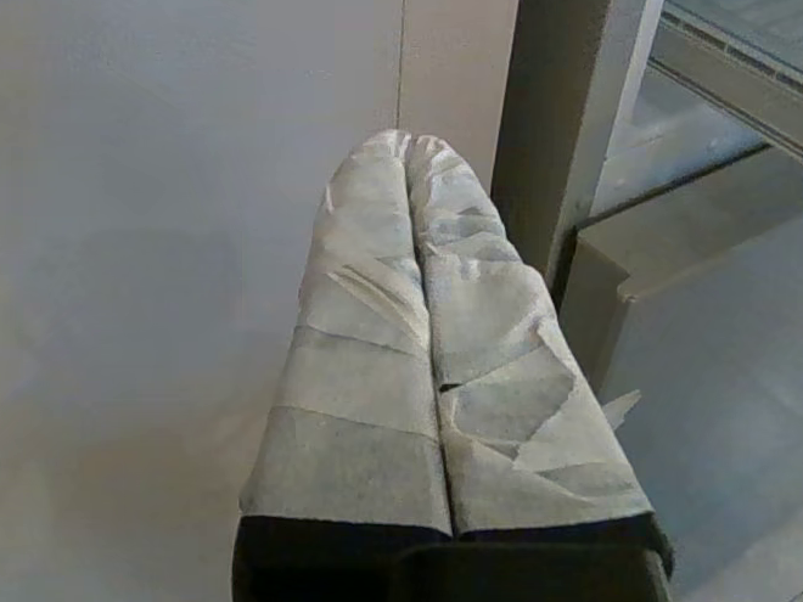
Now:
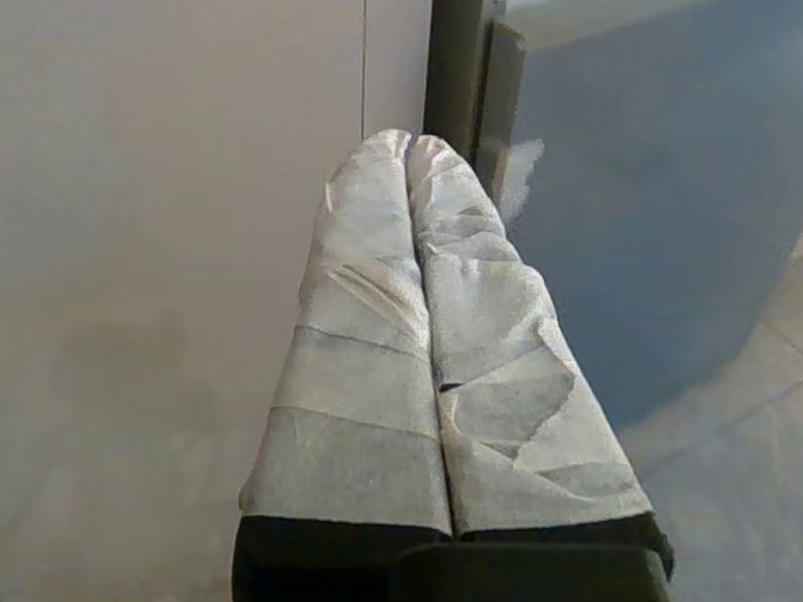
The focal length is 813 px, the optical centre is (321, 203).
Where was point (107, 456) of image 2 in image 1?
out of view
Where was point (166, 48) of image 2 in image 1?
[90, 368]
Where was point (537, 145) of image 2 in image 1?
[633, 388]
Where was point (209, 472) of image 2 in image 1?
out of view
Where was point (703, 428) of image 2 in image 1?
[777, 595]
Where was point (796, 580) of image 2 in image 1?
out of view
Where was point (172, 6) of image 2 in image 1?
[96, 314]
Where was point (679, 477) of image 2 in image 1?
out of view
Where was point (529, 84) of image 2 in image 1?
[634, 328]
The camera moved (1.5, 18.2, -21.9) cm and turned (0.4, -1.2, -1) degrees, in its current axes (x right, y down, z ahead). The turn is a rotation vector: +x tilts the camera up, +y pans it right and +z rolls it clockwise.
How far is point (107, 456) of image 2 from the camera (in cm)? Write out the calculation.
Match in image 1: out of view, so can't triangulate
Estimated depth ≈ 77.5 cm
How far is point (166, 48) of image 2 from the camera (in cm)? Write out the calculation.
Match in image 1: (90, 368)
Lens distortion: small
With the camera's turn undone = (90, 368) rotated by (-0.4, 1.2, 1) degrees = (105, 369)
Disparity in y = 369 - 48 = 321 px
Pixels from centre = 369 - 203 = 166 px
Depth = (focal length · move down - pixels from centre · move ahead) / disparity = (813 · 18.2 - 166 · (-21.9)) / 321 = (14796.6 - (-3635.4)) / 321 = 18432 / 321 = 57.4 cm
